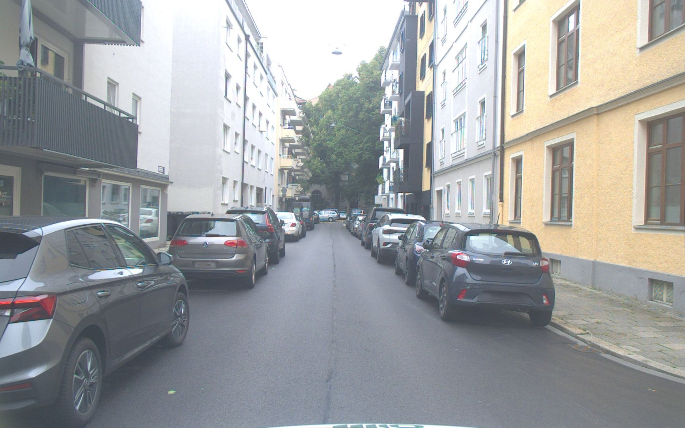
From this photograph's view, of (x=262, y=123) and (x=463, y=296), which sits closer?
(x=463, y=296)

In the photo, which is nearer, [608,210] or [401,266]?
[608,210]

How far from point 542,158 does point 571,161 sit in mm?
1703

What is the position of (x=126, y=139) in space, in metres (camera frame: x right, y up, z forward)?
(-4.88, 1.49, 12.71)

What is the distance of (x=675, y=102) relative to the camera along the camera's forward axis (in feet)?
33.3

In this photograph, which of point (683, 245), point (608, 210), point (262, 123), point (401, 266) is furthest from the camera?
point (262, 123)

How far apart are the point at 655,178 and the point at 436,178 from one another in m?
21.4

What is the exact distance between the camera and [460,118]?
87.6 ft

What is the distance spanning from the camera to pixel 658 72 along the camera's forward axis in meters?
10.6

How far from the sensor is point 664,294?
1033 cm

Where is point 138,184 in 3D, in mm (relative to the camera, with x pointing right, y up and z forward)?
(-6596, 777, 18111)

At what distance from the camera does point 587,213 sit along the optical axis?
1331 centimetres

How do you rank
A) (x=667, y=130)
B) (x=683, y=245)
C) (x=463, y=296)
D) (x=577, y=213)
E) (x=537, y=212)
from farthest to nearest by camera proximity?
(x=537, y=212)
(x=577, y=213)
(x=667, y=130)
(x=683, y=245)
(x=463, y=296)

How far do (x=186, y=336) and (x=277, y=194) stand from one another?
164 feet

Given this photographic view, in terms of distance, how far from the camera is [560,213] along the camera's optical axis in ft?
50.1

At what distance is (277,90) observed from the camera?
56133 millimetres

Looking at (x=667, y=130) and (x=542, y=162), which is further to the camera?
(x=542, y=162)

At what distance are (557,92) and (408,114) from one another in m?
24.4

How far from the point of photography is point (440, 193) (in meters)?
32.0

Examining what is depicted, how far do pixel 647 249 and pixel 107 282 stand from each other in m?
9.88

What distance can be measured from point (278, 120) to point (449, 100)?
2985 centimetres

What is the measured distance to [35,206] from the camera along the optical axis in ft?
38.5

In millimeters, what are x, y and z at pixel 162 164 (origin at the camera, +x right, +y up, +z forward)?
(-6672, 1574, 20680)
